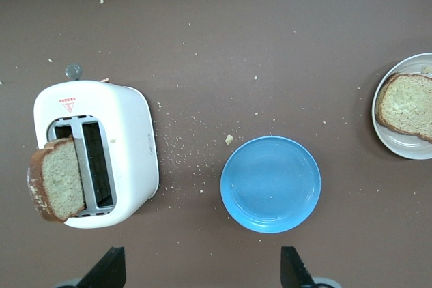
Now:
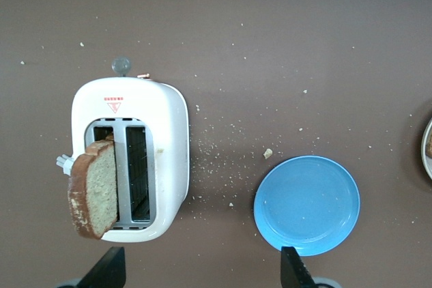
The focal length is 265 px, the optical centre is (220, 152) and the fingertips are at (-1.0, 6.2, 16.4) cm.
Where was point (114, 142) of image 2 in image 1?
[73, 138]
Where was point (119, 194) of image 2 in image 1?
[84, 185]
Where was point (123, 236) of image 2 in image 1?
[90, 221]
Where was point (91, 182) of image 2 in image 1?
[49, 171]
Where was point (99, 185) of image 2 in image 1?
[59, 174]
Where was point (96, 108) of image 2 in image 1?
[53, 109]
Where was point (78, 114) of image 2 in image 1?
[39, 117]
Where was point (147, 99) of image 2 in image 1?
[96, 97]
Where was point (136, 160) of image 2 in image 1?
[96, 153]
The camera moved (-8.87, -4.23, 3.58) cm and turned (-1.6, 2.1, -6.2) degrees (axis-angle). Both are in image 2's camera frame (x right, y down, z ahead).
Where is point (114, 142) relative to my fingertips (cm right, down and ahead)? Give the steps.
Same point in image 1: (73, 138)
Lens distortion: small
With the camera's turn undone = (73, 138) rotated by (1.6, -2.1, 6.2) degrees = (62, 113)
Parallax in x = 62 - 114 = -52 px
Pixels from centre = 62 - 220 = -158 px
Depth = (focal length * move right - pixels from centre * move ahead) / parallax = (265 * (-8.87) - (-158) * 3.58) / (-52) = (-2350.55 - (-565.64)) / (-52) = -1784.91 / (-52) = 34.3 cm
Right of the camera = (x - centre x) * depth / focal length = (114 - 220) * 34.3 / 265 = -13.7 cm
Down from the camera = (y - centre y) * depth / focal length = (142 - 152) * 34.3 / 265 = -1.3 cm
From the fingertips = (right, down, depth) - fingertips = (-13.7, -1.3, 34.3) - (-1.0, 6.2, 16.4) = (-12.7, -7.5, 17.9) cm
Between the fingers? no
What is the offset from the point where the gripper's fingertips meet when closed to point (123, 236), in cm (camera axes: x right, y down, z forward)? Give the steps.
Same point in image 1: (90, 221)
Lens distortion: small
With the camera's turn undone = (90, 221) rotated by (1.6, -2.1, 6.2) degrees = (72, 199)
Parallax in x = 72 - 123 = -51 px
Pixels from centre = 72 - 220 = -148 px
Depth = (focal length * move right - pixels from centre * move ahead) / parallax = (265 * (-8.87) - (-148) * 3.58) / (-51) = (-2350.55 - (-529.84)) / (-51) = -1820.71 / (-51) = 35.7 cm
Right of the camera = (x - centre x) * depth / focal length = (123 - 220) * 35.7 / 265 = -13.1 cm
Down from the camera = (y - centre y) * depth / focal length = (236 - 152) * 35.7 / 265 = 11.3 cm
From the fingertips = (right, down, depth) - fingertips = (-13.1, 11.3, 35.7) - (-1.0, 6.2, 16.4) = (-12.1, 5.1, 19.3) cm
Between the fingers? no
